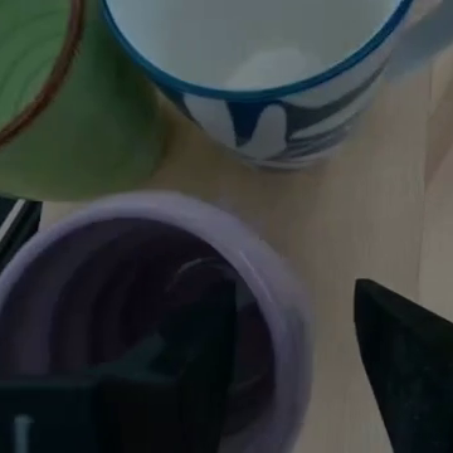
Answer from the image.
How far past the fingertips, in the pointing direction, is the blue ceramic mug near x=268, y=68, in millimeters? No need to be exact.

118

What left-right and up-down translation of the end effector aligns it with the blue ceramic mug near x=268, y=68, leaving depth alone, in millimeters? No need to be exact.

9 left; 62 up

